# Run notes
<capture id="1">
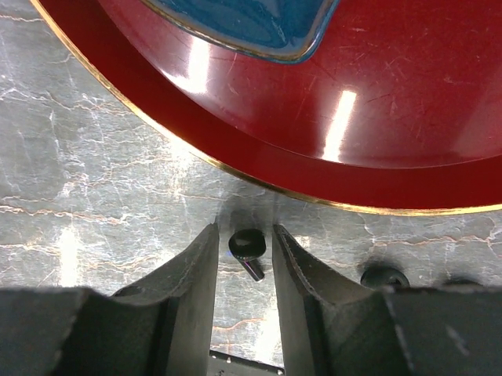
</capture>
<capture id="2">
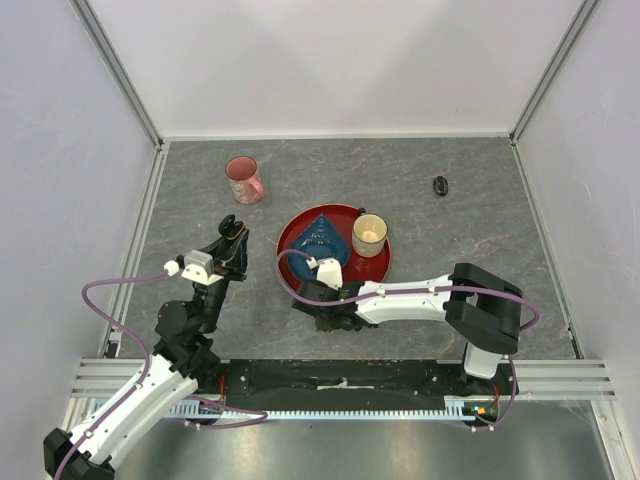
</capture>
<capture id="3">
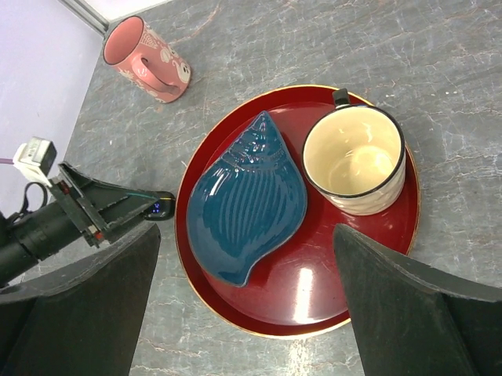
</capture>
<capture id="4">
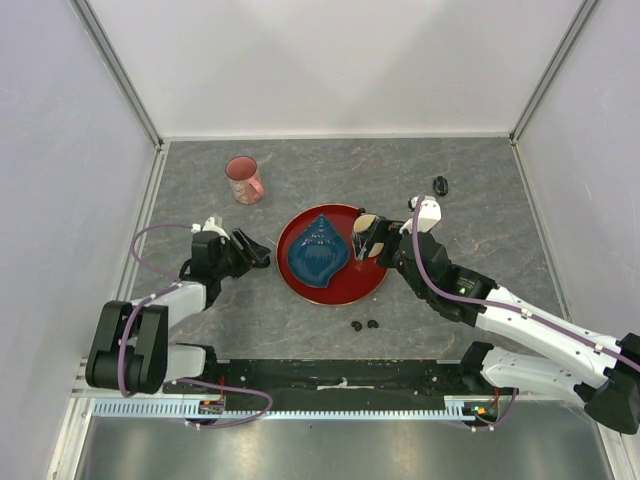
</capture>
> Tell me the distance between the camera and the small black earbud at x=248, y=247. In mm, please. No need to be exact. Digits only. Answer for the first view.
146
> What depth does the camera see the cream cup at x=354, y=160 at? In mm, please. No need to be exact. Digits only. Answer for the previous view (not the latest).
336
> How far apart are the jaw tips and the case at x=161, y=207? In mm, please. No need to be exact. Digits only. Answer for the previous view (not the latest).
328
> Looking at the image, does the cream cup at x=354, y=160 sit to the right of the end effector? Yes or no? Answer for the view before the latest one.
yes
